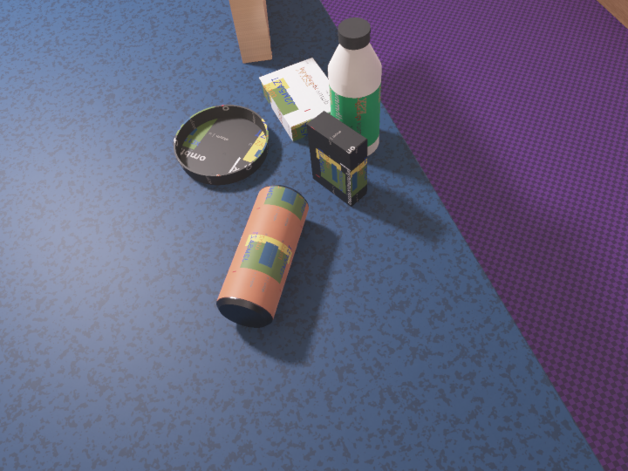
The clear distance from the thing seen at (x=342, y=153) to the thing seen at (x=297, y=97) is 5.2 cm.
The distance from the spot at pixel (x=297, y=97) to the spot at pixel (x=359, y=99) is 12.1 cm.
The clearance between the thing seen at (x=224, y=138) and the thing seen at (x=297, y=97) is 2.1 cm.
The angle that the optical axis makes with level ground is 57 degrees.
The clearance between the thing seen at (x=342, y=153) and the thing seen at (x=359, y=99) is 2.1 cm.
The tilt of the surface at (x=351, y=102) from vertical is 0 degrees.
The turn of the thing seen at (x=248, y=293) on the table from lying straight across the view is 75 degrees.
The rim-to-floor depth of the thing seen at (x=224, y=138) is 1.6 cm.
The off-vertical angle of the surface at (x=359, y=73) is 24 degrees.
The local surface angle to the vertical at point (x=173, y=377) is 90 degrees.
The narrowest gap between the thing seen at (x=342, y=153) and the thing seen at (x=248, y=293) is 4.0 cm.
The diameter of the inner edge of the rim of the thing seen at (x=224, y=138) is 10.4 cm.
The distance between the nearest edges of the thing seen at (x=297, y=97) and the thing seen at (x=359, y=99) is 0.7 cm.
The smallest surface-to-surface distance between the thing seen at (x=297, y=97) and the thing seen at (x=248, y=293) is 9.9 cm.
